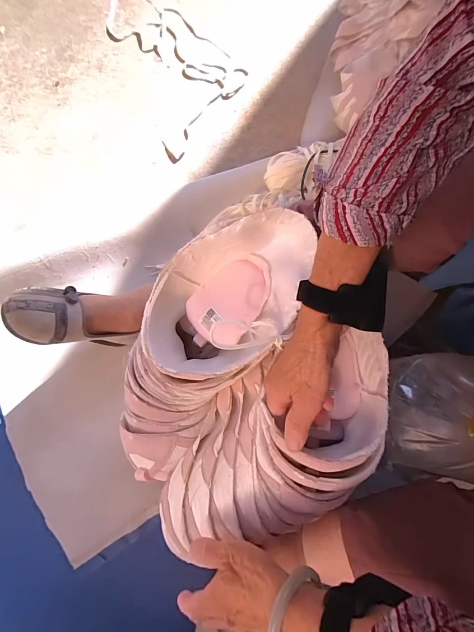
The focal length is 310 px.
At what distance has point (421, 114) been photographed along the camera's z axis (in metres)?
0.207

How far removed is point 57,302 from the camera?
42.8 cm

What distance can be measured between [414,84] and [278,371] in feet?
0.826

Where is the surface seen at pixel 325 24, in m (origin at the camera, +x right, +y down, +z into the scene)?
(0.247, -0.823, 0.791)

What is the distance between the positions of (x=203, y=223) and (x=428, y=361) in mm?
457

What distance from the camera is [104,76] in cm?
73.9

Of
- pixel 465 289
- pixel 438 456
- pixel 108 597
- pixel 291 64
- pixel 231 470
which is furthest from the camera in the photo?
pixel 291 64

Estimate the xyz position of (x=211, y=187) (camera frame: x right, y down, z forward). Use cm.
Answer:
(-5.4, -27.6, 62.9)

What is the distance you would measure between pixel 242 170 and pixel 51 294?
454 millimetres

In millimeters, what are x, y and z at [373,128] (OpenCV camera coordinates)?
(103, -144, 225)

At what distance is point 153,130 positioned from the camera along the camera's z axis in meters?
0.701

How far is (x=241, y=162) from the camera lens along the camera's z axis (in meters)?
0.720

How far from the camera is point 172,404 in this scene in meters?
0.443

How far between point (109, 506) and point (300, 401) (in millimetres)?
387

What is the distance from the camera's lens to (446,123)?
0.696 ft

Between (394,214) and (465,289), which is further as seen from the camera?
(465,289)

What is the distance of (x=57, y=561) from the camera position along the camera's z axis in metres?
0.514

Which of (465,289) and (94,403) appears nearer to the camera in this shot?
(465,289)

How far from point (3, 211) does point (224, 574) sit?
753 mm

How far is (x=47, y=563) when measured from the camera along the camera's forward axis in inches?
20.14

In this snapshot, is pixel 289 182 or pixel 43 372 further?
pixel 289 182

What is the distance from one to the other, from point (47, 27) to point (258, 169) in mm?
788

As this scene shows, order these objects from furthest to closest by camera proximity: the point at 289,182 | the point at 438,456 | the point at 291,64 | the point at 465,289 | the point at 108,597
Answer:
the point at 291,64 > the point at 289,182 > the point at 108,597 > the point at 465,289 > the point at 438,456
